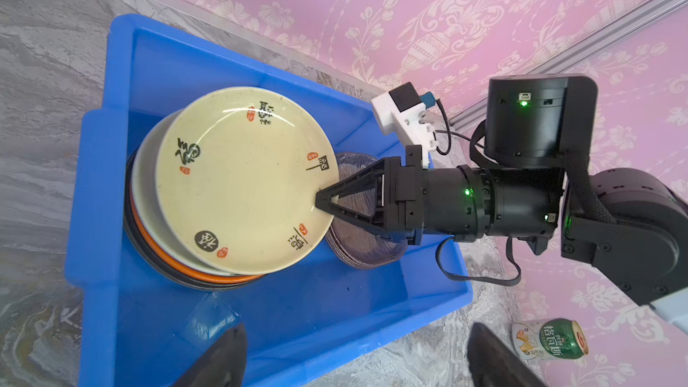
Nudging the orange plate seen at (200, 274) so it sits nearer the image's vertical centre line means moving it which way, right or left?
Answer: right
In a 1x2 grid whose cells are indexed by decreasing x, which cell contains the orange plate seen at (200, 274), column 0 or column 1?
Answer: column 1
